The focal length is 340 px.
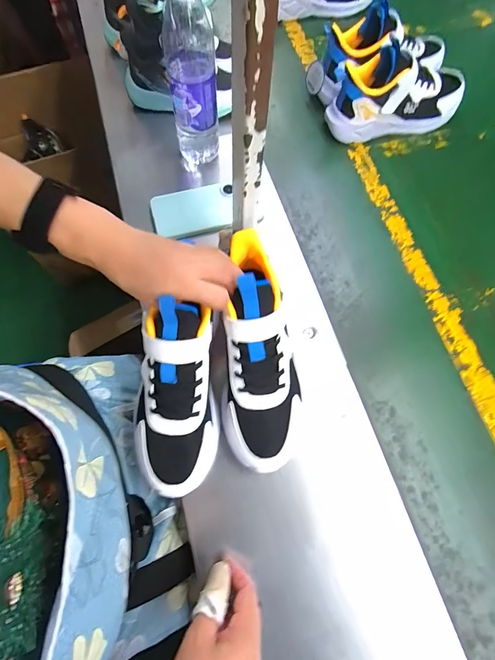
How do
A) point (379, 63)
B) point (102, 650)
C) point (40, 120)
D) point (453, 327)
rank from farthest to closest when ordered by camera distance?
point (40, 120)
point (379, 63)
point (453, 327)
point (102, 650)

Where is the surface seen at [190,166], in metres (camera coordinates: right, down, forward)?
(-0.091, -0.260, 0.541)

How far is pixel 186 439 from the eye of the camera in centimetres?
35.0

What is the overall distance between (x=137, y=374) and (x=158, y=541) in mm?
198

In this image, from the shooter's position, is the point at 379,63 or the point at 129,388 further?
the point at 379,63

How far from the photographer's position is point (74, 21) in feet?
2.90

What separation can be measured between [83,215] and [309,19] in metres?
0.72

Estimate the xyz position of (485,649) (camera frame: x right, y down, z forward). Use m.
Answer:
(0.248, 0.332, 0.354)

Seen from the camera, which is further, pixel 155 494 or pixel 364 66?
pixel 364 66

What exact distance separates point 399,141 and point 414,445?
508mm

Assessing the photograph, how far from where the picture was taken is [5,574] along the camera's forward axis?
16.9 centimetres

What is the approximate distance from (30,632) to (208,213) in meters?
0.51

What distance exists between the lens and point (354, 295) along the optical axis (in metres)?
0.49

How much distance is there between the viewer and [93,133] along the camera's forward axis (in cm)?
102.2

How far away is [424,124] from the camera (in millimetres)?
591

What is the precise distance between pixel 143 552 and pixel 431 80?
0.79 m

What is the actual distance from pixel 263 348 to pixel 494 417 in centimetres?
32.4

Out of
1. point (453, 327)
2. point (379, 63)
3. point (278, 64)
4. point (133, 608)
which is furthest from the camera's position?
point (278, 64)

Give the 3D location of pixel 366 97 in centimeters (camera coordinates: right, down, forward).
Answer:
(18.5, -35.9, 52.5)

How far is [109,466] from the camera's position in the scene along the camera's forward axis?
0.33m

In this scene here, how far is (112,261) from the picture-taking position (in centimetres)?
30.1

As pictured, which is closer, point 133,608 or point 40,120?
point 133,608

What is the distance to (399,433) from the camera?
426mm
